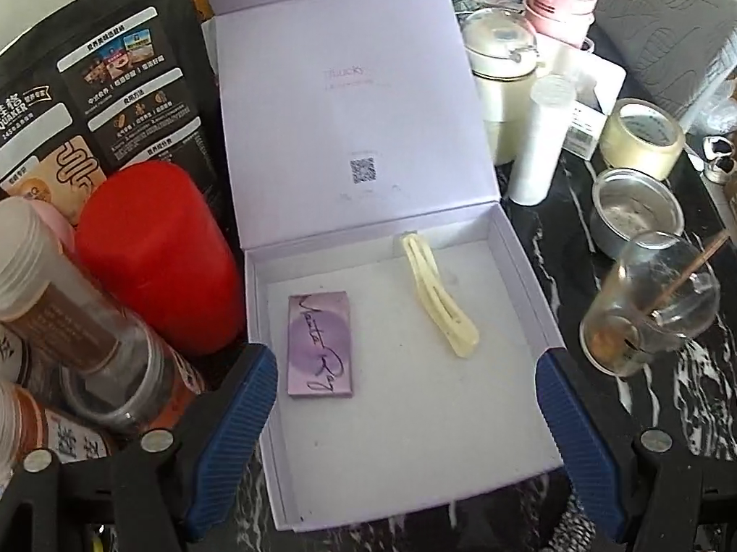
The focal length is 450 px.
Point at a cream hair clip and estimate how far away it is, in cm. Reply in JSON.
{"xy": [441, 296], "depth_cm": 36.6}
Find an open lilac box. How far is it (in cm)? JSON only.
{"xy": [405, 439], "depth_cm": 31.7}
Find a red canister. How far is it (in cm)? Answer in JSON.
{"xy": [158, 251], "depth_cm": 25.3}
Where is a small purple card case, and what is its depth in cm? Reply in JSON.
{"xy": [321, 346], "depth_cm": 34.5}
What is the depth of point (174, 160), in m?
0.337
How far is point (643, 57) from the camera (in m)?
0.634
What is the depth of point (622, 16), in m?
0.682
